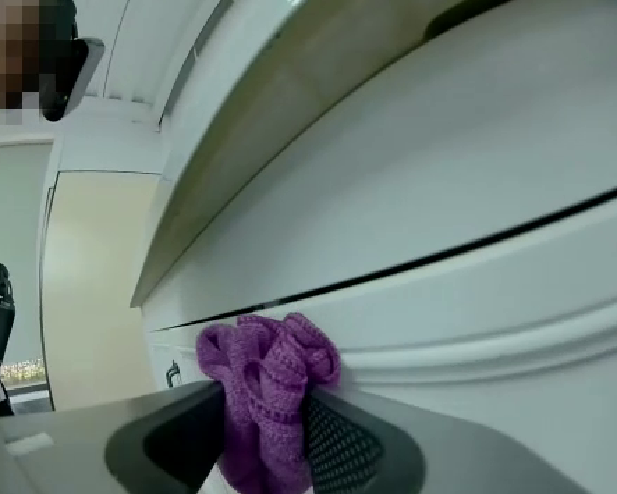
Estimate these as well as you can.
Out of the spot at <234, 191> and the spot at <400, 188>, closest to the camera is the spot at <400, 188>.
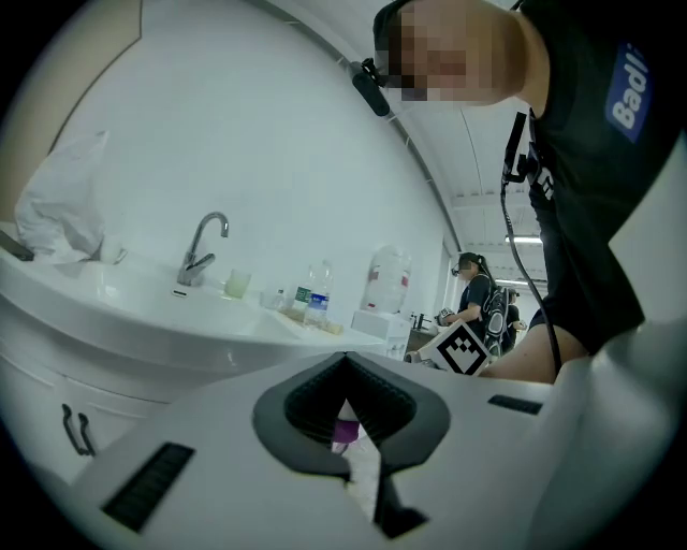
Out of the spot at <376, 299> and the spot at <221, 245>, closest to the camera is the spot at <221, 245>.
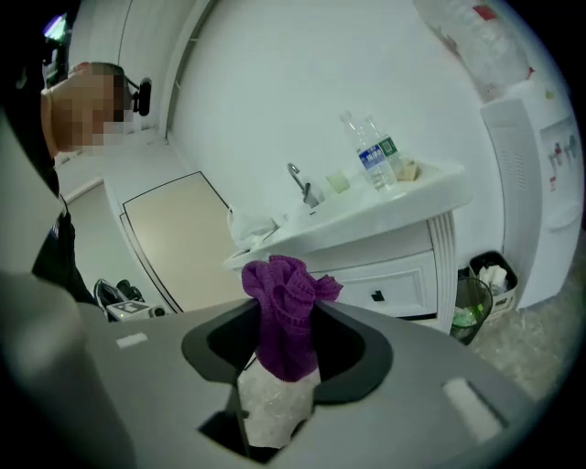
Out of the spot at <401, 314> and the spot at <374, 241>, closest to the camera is the spot at <374, 241>.
